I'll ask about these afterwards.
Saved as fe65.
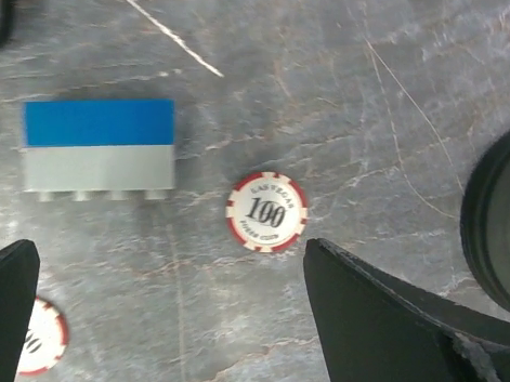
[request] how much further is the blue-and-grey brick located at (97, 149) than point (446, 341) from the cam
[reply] 11.3 cm
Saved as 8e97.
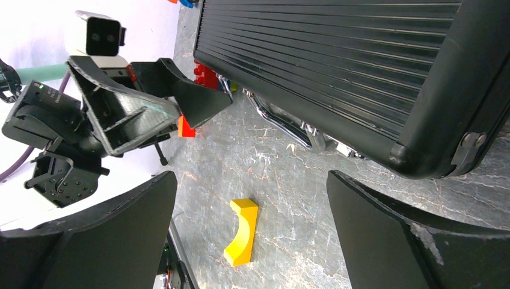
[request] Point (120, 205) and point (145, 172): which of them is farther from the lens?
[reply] point (145, 172)
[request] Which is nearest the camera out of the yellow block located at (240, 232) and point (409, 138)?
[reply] point (409, 138)
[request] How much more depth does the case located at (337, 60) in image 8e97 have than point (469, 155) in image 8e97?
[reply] 2.1 cm
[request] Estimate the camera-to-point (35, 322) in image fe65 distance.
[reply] 21.7 cm
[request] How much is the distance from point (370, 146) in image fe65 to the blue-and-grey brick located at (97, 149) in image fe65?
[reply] 13.5 cm
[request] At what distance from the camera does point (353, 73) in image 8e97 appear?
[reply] 12.5 cm
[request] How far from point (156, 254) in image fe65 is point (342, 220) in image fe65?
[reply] 9.6 cm
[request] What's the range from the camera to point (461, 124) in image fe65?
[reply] 25.5 cm
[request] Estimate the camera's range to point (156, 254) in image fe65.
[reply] 23.0 cm
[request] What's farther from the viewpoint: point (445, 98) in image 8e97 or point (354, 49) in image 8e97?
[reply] point (354, 49) in image 8e97
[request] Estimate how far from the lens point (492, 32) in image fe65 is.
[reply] 25.5 cm
